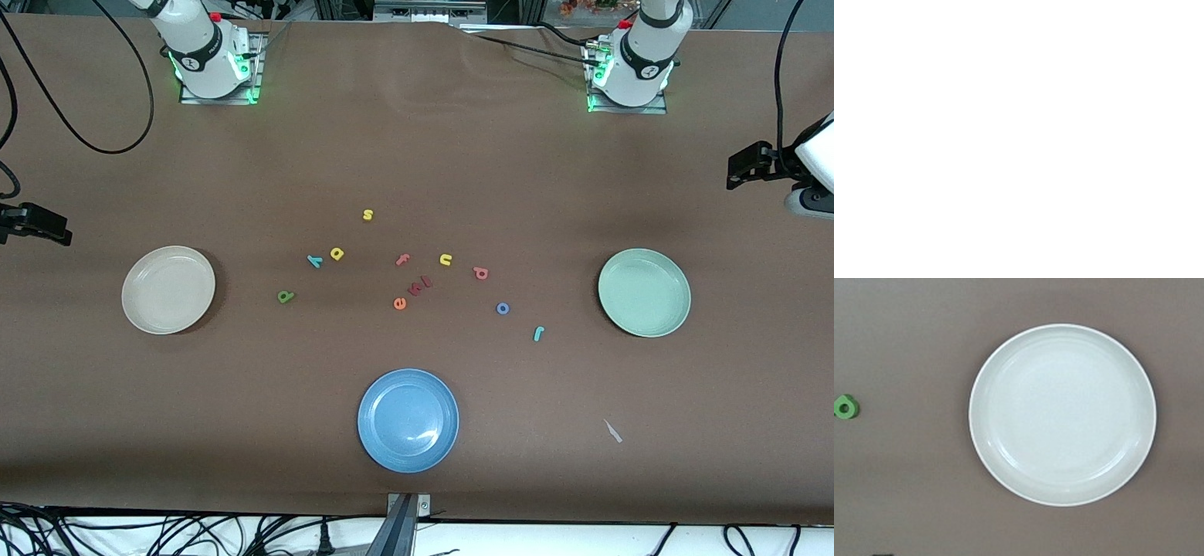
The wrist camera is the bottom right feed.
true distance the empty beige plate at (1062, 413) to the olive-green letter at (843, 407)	9.7 inches
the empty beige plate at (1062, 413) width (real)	7.8 inches
